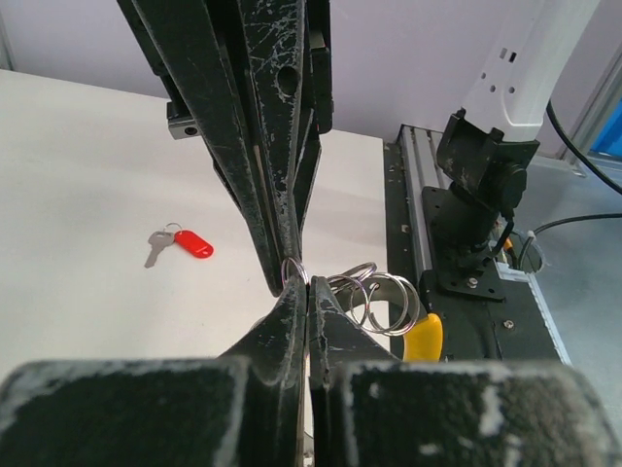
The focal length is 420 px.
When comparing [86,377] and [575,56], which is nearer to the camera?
[86,377]

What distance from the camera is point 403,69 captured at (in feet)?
2.28

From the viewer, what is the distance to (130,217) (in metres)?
0.46

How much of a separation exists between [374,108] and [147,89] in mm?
412

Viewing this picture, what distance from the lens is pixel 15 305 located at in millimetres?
349

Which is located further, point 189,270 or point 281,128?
point 189,270

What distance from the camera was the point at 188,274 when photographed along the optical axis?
40.3cm

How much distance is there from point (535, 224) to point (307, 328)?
0.55 m

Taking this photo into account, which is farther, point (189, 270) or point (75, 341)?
point (189, 270)

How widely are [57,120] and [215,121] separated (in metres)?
0.58

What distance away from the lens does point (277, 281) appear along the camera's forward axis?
16.2cm

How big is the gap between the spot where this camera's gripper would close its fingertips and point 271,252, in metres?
0.02

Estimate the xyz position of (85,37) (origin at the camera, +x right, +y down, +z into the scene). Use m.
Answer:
(-0.387, -0.336, 0.718)

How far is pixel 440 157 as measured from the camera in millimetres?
441

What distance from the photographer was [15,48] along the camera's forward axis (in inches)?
29.23

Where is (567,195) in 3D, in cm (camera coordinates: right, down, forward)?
(39.7, -5.9, 64.1)

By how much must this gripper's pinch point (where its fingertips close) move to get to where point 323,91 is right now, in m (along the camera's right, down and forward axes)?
(0.006, -0.081, 0.035)

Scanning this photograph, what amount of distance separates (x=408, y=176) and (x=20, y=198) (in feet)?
1.63

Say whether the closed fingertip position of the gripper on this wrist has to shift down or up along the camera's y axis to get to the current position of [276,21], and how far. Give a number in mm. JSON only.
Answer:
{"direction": "up", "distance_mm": 82}

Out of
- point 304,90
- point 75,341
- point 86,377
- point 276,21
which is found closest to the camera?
point 86,377

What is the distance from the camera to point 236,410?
3.3cm

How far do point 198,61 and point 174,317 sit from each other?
0.28 metres

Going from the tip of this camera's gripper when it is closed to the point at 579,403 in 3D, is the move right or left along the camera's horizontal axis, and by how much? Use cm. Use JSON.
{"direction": "right", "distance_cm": 2.1}

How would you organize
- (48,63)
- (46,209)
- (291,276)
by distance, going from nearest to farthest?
1. (291,276)
2. (46,209)
3. (48,63)

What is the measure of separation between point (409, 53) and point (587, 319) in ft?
1.55

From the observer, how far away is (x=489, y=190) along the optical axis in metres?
0.41

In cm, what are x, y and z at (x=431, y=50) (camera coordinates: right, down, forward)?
(19.5, -29.5, 67.2)
